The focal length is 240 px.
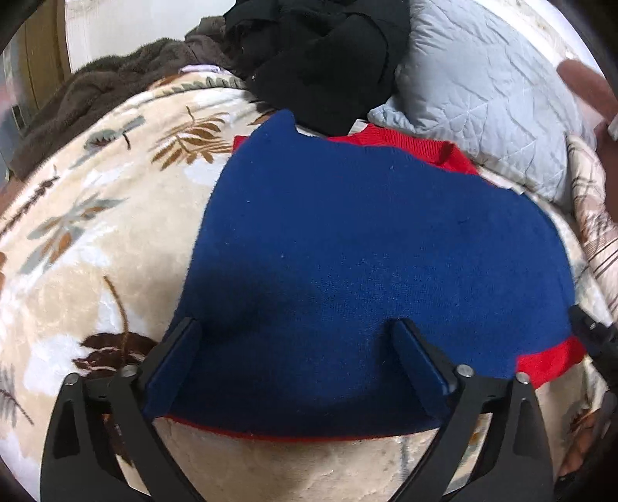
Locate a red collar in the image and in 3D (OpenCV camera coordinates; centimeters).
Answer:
[405,142], at (12.7, -13.0, 24.1)

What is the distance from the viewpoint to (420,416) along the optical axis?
84 millimetres

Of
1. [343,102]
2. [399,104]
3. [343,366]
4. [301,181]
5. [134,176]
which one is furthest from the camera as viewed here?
[399,104]

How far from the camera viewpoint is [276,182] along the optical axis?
151 millimetres

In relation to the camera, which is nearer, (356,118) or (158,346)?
(158,346)

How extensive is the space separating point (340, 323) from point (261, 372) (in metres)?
0.043

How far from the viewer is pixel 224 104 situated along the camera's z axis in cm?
31.9

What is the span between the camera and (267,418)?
8.4cm

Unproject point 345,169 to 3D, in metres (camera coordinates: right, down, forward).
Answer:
(0.035, -0.062, 0.167)

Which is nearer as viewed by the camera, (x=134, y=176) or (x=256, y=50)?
(x=134, y=176)

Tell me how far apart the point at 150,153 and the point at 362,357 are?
0.953 feet

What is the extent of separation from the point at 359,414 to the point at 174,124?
14.85 inches

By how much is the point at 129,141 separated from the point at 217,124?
12.9 centimetres

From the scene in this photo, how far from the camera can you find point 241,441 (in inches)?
3.33

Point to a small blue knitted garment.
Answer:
(367, 231)

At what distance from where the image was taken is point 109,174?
0.659 feet

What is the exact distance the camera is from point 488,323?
0.106m

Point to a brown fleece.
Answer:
[96, 92]

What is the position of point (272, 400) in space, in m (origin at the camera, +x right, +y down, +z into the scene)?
(-0.012, 0.065, 0.089)

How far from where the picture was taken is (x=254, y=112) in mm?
315

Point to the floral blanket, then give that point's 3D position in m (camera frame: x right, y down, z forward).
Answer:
(96,231), at (-0.163, -0.017, 0.140)

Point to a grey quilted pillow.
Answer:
(483, 89)

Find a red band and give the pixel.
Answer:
[548, 358]
